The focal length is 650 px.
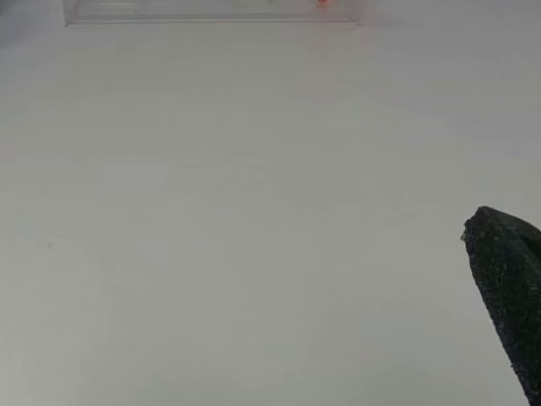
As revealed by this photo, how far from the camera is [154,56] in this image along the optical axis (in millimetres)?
485

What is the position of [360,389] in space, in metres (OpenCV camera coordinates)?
(0.034, 0.073, 0.260)

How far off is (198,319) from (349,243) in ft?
0.297

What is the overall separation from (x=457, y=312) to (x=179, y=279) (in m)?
0.123

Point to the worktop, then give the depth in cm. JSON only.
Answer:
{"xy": [167, 290], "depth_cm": 29.3}

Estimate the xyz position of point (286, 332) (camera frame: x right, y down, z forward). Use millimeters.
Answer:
(6, 55, 280)

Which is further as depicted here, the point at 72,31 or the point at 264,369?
the point at 72,31

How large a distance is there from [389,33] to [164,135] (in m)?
0.230

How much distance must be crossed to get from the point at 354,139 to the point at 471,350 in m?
0.165

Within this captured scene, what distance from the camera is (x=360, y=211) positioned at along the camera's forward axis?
0.354 m

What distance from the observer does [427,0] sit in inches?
23.93

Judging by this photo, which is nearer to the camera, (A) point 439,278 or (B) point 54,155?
(A) point 439,278

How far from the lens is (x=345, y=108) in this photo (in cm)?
44.0

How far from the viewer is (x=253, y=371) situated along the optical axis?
0.262m

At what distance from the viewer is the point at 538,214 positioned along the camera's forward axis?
36.4 cm

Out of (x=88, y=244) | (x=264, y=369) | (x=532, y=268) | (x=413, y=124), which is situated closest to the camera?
(x=532, y=268)

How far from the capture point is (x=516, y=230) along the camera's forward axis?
0.116m

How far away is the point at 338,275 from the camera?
0.311 meters
